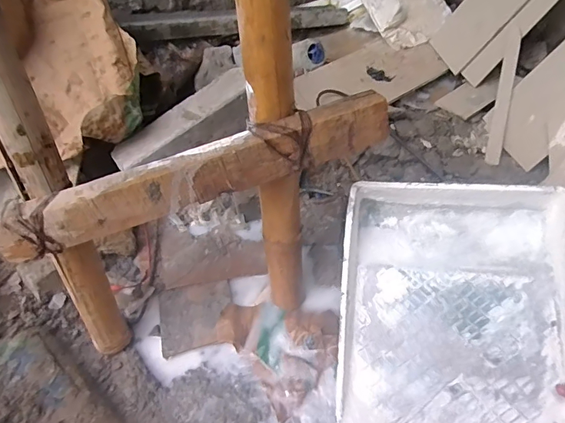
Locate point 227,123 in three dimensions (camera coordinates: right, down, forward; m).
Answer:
(-0.107, -0.168, 0.835)

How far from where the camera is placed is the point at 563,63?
2.589 feet

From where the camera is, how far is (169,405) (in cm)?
63.6

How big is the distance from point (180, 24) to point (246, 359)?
0.76m

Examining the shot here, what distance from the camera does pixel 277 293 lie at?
0.71 metres

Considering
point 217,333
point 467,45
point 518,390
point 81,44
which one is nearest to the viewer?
point 518,390

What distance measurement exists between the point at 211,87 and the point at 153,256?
34.2 cm

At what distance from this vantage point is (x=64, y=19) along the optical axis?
788mm

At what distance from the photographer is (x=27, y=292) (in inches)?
29.18

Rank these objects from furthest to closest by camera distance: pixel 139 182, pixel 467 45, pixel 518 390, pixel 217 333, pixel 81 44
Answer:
pixel 467 45 → pixel 81 44 → pixel 217 333 → pixel 518 390 → pixel 139 182

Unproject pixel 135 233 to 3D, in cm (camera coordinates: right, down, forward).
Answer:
(-27.3, 4.2, 79.8)

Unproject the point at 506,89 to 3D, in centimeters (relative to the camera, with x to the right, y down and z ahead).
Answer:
(44.8, -24.5, 87.7)

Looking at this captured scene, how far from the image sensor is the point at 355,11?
1.18m

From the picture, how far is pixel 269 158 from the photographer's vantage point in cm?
50.0

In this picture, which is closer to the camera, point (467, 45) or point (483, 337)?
point (483, 337)

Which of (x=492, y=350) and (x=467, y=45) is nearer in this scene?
(x=492, y=350)

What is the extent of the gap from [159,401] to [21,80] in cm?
47.0

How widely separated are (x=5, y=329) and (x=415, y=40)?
103.8 centimetres

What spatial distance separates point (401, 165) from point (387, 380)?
430mm

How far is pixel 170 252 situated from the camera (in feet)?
2.57

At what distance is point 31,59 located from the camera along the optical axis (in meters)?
0.78

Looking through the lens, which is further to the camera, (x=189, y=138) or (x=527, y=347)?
(x=189, y=138)

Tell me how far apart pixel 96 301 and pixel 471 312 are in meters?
0.52
